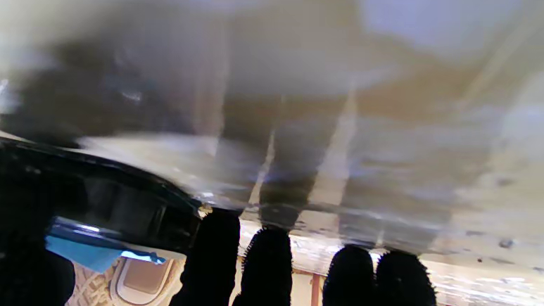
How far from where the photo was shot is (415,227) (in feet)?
0.324

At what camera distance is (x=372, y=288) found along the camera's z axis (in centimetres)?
12.2

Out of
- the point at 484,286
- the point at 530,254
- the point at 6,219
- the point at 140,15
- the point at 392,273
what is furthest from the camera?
the point at 484,286

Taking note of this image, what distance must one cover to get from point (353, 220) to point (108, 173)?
6.6cm

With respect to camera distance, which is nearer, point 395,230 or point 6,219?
point 6,219

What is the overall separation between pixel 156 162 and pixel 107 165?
13mm

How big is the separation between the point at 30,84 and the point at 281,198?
0.065 meters

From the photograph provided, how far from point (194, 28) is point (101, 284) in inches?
29.08

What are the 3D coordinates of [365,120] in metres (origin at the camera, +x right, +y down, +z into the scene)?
(0.011, -0.004, 0.047)

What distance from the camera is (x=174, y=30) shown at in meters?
0.037

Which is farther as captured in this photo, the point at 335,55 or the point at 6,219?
the point at 6,219

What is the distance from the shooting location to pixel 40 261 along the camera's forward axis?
6.5 cm

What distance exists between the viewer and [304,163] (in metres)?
0.068

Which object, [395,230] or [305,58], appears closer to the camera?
[305,58]

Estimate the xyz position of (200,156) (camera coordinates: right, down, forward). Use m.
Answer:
(-0.015, 0.001, 0.079)

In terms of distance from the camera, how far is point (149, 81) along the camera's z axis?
0.049 metres

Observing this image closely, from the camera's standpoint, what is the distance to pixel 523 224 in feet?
0.247

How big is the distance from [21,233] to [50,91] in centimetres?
2.8

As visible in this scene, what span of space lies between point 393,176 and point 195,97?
35mm

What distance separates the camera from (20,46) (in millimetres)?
47

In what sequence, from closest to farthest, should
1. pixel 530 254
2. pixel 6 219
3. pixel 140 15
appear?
pixel 140 15 → pixel 6 219 → pixel 530 254

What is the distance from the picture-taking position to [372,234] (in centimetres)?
12.3

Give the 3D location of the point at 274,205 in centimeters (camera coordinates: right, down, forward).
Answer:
(0.1, 1.6, 11.5)
